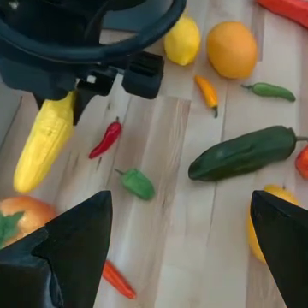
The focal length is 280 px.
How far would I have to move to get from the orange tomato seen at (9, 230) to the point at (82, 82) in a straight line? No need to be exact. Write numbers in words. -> Fourteen centimetres
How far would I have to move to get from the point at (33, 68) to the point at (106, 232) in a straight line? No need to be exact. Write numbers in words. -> Thirteen centimetres
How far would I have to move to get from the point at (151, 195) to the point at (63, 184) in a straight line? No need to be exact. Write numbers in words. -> Ten centimetres
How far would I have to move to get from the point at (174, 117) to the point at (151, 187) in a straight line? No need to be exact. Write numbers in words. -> Ten centimetres
